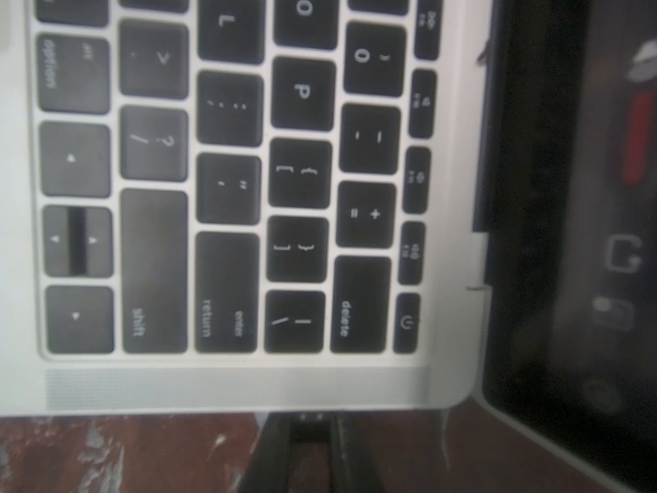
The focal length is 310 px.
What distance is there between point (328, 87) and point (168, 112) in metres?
0.04

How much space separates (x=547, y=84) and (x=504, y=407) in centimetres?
8.0

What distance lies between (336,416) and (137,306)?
2.42 inches

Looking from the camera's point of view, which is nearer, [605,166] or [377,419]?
[605,166]

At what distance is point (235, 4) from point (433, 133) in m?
0.06

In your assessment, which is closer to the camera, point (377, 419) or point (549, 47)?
point (549, 47)

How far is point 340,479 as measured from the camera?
6.8 cm

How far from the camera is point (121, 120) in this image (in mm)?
73

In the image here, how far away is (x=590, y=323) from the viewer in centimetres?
7.3

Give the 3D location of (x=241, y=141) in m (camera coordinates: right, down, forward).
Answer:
(-0.023, -0.025, 0.078)

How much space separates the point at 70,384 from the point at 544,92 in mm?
140

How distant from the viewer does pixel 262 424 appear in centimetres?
9.6

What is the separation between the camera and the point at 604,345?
70 millimetres

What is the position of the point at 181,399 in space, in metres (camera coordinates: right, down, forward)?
(-0.041, 0.039, 0.081)

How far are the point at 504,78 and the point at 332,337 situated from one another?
81 mm

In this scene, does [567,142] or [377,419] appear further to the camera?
[377,419]

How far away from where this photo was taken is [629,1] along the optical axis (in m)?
0.07

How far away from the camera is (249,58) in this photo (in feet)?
0.25

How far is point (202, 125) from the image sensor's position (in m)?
0.08

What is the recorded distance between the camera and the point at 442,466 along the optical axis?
4.26 inches

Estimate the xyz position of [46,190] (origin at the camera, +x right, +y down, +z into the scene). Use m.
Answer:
(-0.070, -0.013, 0.071)
